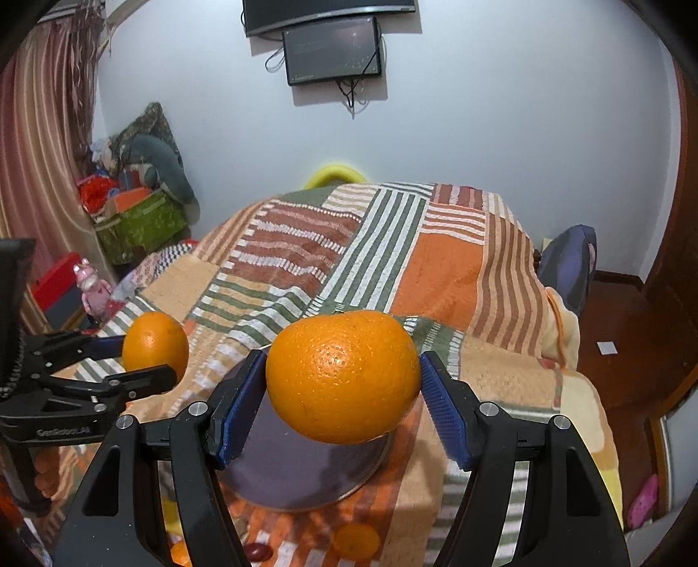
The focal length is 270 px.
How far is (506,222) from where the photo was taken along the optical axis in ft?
1.46

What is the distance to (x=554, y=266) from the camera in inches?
37.88

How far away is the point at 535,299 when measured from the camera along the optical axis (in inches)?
12.96

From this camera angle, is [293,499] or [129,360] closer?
[129,360]

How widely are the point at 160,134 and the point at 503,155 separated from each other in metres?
1.77

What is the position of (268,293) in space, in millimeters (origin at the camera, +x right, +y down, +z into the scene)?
(-106, 6, 389)

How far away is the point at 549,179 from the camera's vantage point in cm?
92.2

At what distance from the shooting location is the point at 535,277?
387 millimetres

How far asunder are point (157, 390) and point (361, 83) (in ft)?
3.98

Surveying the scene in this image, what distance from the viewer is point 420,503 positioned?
0.15 meters

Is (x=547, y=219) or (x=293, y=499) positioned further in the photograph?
(x=547, y=219)

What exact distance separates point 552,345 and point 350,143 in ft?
3.60

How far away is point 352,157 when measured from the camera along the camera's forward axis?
111.4cm

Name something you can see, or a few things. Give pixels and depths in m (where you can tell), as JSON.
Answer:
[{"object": "dark red fruit", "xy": [257, 551]}, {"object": "blue bag", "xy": [567, 266], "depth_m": 0.900}, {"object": "plate", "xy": [283, 470], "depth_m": 0.200}, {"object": "wall screen", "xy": [333, 50]}]

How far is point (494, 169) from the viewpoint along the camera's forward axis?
98.9cm

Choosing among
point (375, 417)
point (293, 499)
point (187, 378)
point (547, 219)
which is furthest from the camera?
point (547, 219)

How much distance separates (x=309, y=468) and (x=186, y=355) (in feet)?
0.47

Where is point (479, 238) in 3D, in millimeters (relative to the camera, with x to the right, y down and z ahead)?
(236, -86, 412)
